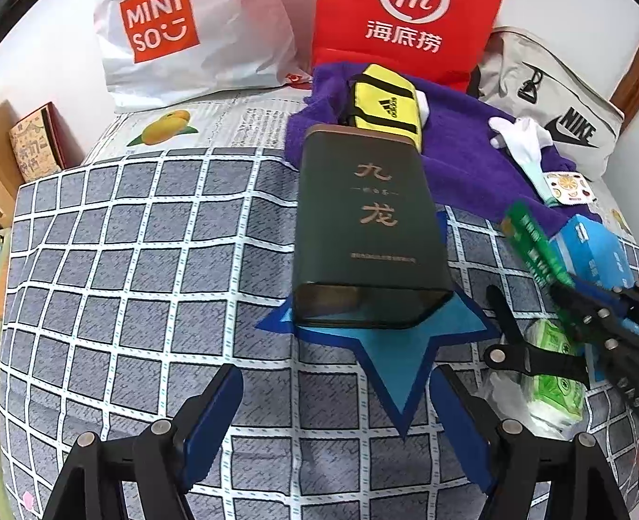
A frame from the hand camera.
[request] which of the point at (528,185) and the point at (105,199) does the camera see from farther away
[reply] The point at (528,185).
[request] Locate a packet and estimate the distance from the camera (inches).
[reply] (532,243), 6.6 in
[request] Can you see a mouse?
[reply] Nope.
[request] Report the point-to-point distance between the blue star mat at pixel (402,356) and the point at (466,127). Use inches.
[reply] About 12.4 in.
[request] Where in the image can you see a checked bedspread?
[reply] (130,271)
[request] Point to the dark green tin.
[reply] (370,228)
